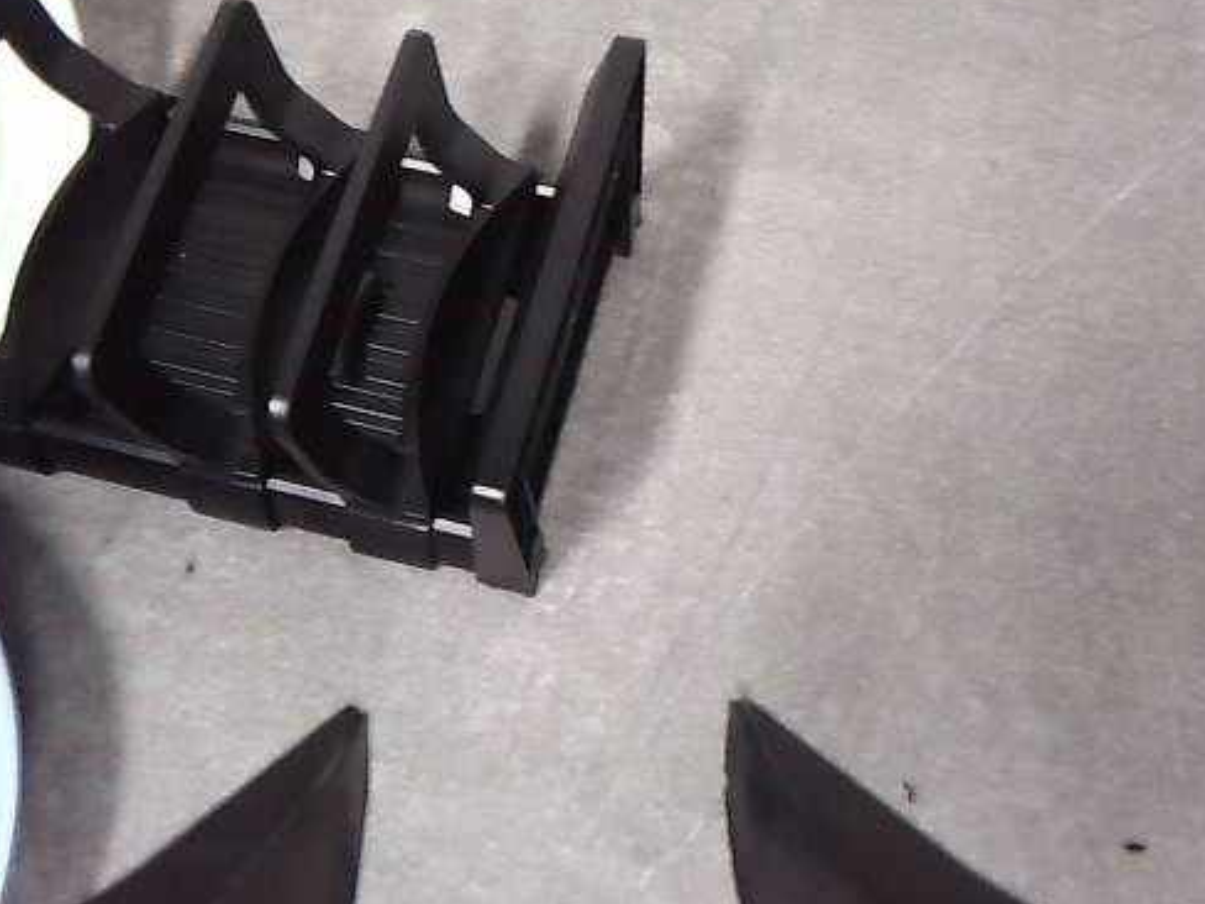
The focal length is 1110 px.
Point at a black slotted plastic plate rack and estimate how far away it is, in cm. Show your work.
Pixel: (265, 322)
Endpoints: (161, 491), (273, 45)
Span in pixels = √((273 − 161)² + (491 − 45)²) = 460 px
Physical span ≈ 12.1 cm
Distance = focal length × physical span ÷ span in pixels = 1110 × 12.1 ÷ 460 = 29.2 cm
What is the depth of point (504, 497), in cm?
22.5
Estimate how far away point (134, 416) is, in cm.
26.1
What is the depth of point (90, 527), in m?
0.311
